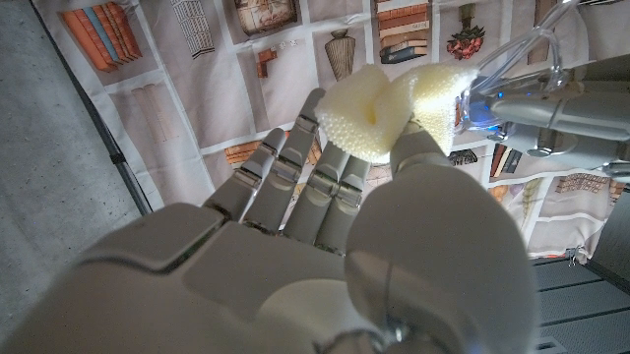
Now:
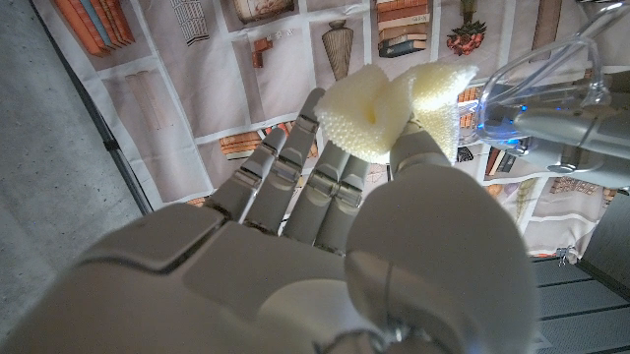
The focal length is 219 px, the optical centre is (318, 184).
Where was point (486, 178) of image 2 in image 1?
[492, 180]
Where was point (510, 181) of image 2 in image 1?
[515, 182]
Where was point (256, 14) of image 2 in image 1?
[260, 26]
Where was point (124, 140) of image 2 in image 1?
[130, 152]
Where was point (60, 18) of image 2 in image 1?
[69, 35]
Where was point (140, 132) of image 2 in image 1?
[146, 144]
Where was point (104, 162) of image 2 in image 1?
[110, 175]
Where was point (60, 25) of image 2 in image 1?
[69, 42]
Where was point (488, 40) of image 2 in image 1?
[487, 44]
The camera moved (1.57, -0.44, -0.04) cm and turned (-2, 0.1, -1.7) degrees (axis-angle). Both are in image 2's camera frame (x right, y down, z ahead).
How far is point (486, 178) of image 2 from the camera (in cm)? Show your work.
Match in image 1: (492, 180)
Lens distortion: small
Without the rotation = (492, 180) rotated by (2, -0.1, 1.7) degrees = (492, 178)
Parallax in x = 492 − 486 = 6 px, too small to triangulate
Estimated depth ≈ 70.2 cm
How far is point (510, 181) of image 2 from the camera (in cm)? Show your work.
Match in image 1: (515, 182)
Lens distortion: small
Without the rotation = (515, 182) rotated by (2, -0.1, 1.7) degrees = (514, 180)
Parallax in x = 514 − 510 = 4 px, too small to triangulate
Estimated depth ≈ 70.4 cm
